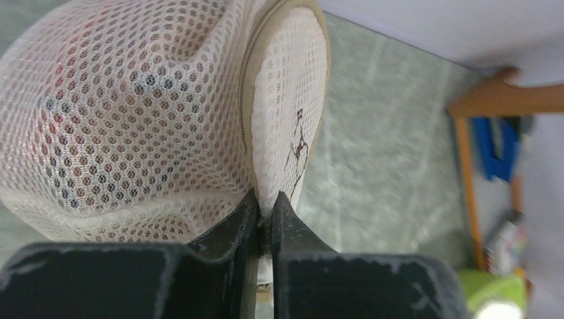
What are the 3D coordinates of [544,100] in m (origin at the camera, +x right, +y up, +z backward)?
(0.297, 0.068, -0.320)

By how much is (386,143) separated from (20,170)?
327 mm

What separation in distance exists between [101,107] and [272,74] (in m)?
0.079

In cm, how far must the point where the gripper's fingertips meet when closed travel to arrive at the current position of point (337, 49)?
19.7

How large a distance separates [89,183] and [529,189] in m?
0.720

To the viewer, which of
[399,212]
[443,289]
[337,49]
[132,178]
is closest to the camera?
[443,289]

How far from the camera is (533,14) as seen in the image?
0.937ft

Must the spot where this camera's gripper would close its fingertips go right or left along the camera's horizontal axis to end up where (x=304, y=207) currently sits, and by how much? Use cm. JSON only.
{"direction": "right", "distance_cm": 3.0}

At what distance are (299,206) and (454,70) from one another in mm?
320

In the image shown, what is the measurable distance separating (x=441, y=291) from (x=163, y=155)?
13.1cm

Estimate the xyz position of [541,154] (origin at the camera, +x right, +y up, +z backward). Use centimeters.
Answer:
(49.3, 1.3, -53.7)

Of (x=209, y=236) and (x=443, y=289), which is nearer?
(x=443, y=289)

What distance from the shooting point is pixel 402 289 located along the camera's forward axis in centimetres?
3.1

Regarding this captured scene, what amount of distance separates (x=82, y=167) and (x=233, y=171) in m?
0.070

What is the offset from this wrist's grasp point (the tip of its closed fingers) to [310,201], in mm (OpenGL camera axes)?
(35, -22, -137)

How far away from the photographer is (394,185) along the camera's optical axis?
0.361 m

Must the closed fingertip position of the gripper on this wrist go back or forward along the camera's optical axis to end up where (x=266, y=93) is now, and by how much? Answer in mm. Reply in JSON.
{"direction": "back", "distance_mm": 29}

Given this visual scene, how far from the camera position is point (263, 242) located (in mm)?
118

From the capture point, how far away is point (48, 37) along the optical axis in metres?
0.136

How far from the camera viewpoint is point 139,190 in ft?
0.464

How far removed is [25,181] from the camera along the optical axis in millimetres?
135

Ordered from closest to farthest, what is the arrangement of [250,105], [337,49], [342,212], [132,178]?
[250,105] → [132,178] → [337,49] → [342,212]

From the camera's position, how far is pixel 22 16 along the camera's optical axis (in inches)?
6.17

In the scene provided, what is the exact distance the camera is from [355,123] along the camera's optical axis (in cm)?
31.0

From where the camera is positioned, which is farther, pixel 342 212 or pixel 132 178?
pixel 342 212

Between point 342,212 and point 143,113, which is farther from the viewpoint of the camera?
point 342,212

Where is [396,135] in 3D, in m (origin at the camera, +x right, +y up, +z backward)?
(0.141, 0.032, -0.352)
